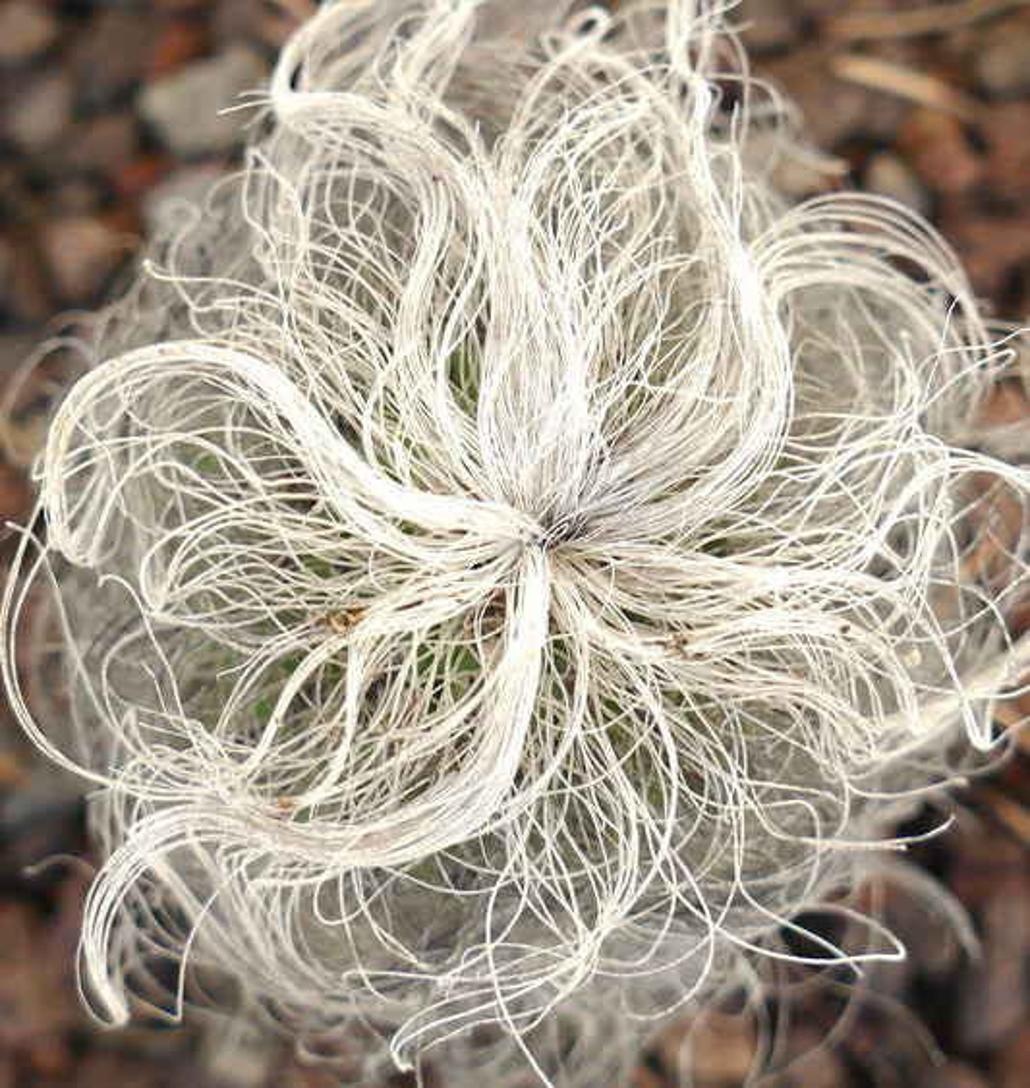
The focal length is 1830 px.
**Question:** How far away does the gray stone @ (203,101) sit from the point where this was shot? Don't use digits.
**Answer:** ten inches

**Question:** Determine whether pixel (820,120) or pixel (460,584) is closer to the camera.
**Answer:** pixel (460,584)

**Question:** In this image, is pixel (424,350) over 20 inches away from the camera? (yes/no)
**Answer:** no

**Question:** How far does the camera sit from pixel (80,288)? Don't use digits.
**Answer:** ten inches

